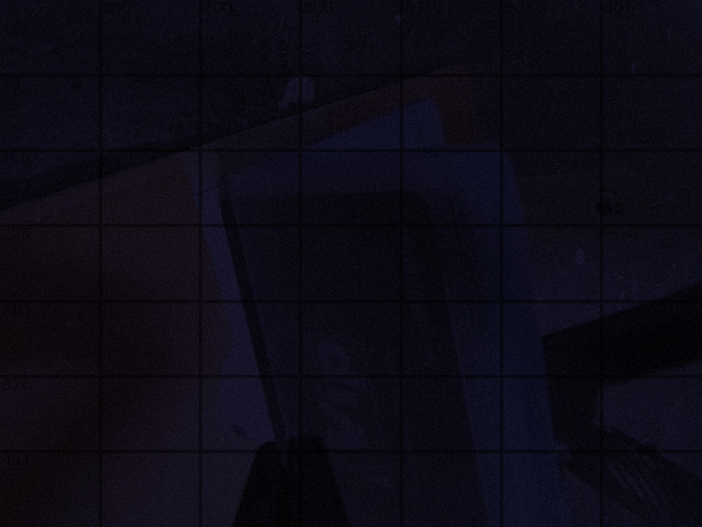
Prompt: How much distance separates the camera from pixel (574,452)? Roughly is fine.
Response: 11 cm

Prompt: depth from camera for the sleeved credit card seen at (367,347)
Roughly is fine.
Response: 11 cm

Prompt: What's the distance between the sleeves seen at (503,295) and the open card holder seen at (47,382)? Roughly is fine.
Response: 8 cm

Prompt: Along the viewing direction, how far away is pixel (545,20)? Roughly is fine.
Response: 22 cm

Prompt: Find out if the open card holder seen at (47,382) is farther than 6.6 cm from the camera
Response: yep

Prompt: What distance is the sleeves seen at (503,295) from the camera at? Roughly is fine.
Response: 9 cm

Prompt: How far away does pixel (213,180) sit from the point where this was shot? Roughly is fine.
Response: 12 cm

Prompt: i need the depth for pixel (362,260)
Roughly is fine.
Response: 10 cm

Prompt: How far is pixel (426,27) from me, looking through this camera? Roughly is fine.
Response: 17 cm

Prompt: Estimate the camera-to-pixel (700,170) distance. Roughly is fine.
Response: 34 cm

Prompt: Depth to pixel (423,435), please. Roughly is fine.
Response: 11 cm

